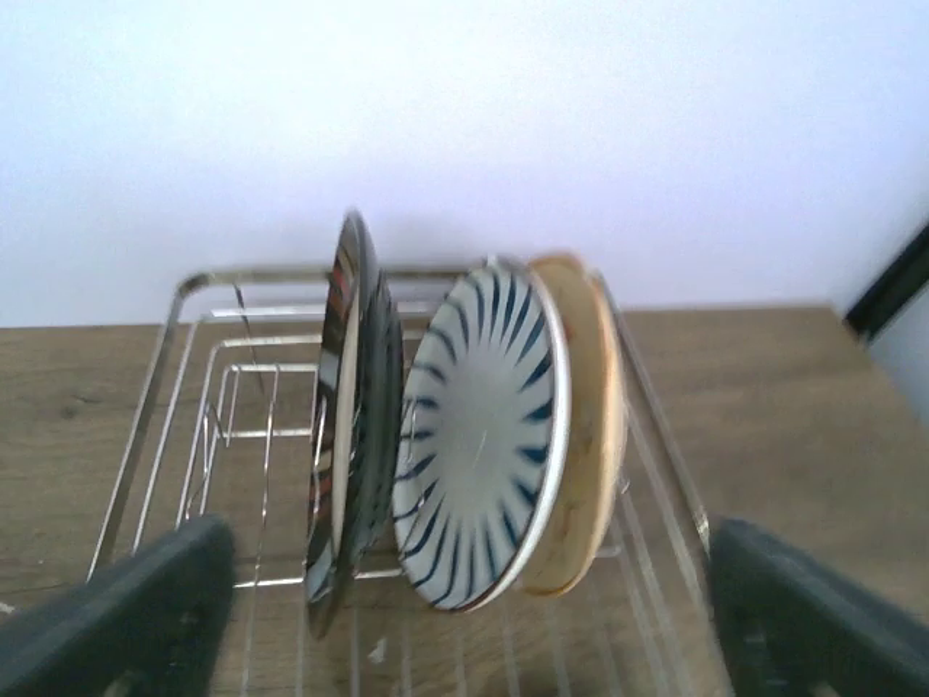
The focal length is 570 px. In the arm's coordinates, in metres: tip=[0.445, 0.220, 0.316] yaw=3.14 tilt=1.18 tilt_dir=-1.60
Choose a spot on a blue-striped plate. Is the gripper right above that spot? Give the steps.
Blue-striped plate: pixel (488, 391)
Where the gripper would land: below the picture
Error right in the picture ~ 0.023 m
Error up in the picture ~ 0.171 m
Picture right, in the arm's axes = (cos(yaw), sin(yaw)) = (cos(3.14), sin(3.14)) = (-1.000, 0.002)
Picture up, in the arm's axes = (-sin(yaw), cos(yaw)) = (-0.002, -1.000)
Move = error right * picture right + error up * picture up = 0.023 * (-1.000, 0.002) + 0.171 * (-0.002, -1.000) = (-0.023, -0.171) m
Goal = tip + move = (0.445, 0.220) + (-0.023, -0.171) = (0.422, 0.049) m
Length of the move = sqrt((-0.023)**2 + (-0.171)**2) = 0.173 m
Lined up (within 0.02 m)? 0.173 >= 0.02, so no
